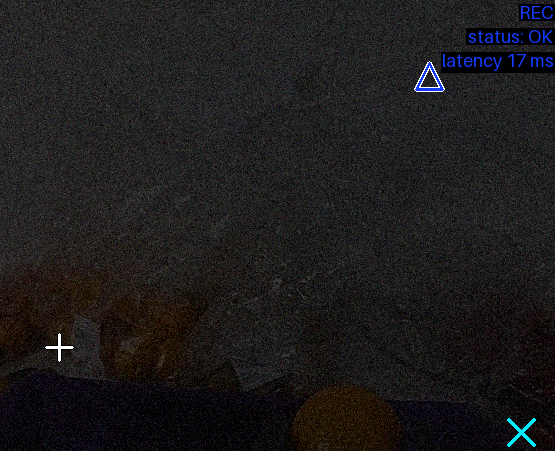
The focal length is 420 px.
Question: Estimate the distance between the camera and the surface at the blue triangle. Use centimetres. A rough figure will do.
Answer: 29

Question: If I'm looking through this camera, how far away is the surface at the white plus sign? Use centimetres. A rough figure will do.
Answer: 35

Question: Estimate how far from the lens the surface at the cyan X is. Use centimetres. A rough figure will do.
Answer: 21

